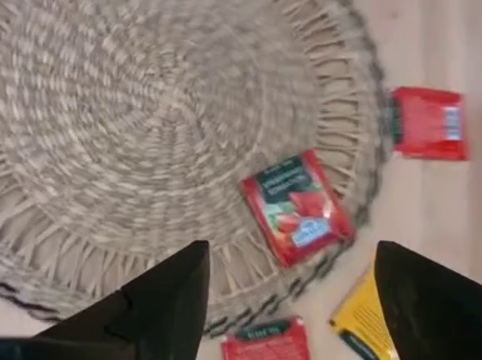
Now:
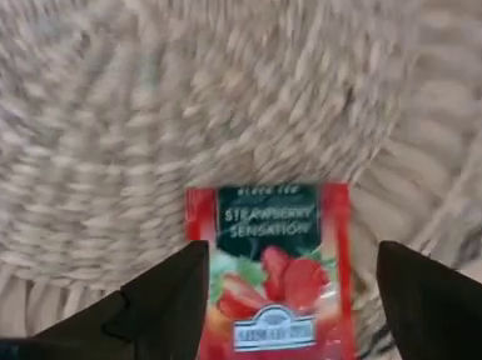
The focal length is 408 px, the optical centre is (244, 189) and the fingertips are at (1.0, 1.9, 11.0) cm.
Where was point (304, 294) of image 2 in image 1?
[316, 208]
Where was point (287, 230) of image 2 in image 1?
[295, 181]
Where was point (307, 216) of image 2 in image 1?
[301, 171]
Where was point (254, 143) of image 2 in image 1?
[260, 148]
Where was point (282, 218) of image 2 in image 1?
[290, 176]
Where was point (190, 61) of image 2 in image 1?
[214, 121]
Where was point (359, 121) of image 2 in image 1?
[303, 118]
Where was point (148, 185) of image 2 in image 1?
[220, 188]
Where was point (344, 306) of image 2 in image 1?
[337, 207]
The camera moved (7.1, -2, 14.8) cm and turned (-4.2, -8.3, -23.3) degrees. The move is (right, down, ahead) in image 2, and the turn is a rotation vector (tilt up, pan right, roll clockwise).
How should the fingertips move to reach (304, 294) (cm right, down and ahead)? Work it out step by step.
In image 1: (316, 208)
Lens distortion: small
Without the rotation = (316, 208) rotated by (4.2, 8.3, 23.3) degrees = (369, 219)
Disparity in y = 219 - 294 = -75 px
Pixels from centre = 219 - 189 = 30 px
Depth = (focal length · move down - pixels from centre · move ahead) / disparity = (408 · (-2) - 30 · 14.8) / (-75) = (-816 - 444) / (-75) = -1260 / (-75) = 16.8 cm
Right of the camera = (x - centre x) · depth / focal length = (304 - 244) · 16.8 / 408 = 2.5 cm
Down from the camera = (y - centre y) · depth / focal length = (294 - 189) · 16.8 / 408 = 4.3 cm
Offset = (right, down, depth) - fingertips = (2.5, 4.3, 16.8) - (1.0, 1.9, 11.0) = (1.5, 2.4, 5.8) cm
Between the fingers? no
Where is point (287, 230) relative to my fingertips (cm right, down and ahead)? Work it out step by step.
In image 1: (295, 181)
Lens distortion: small
Without the rotation = (295, 181) rotated by (4.2, 8.3, 23.3) degrees = (360, 185)
Disparity in x = 360 - 287 = 73 px
Pixels from centre = 360 - 244 = 116 px
Depth = (focal length · move right - pixels from centre · move ahead) / disparity = (408 · 7.1 - 116 · 14.8) / 73 = (2896.8 - 1716.8) / 73 = 1180 / 73 = 16.2 cm
Right of the camera = (x - centre x) · depth / focal length = (287 - 244) · 16.2 / 408 = 1.7 cm
Down from the camera = (y - centre y) · depth / focal length = (230 - 189) · 16.2 / 408 = 1.6 cm
Offset = (right, down, depth) - fingertips = (1.7, 1.6, 16.2) - (1.0, 1.9, 11.0) = (0.7, -0.3, 5.2) cm
Between the fingers? no
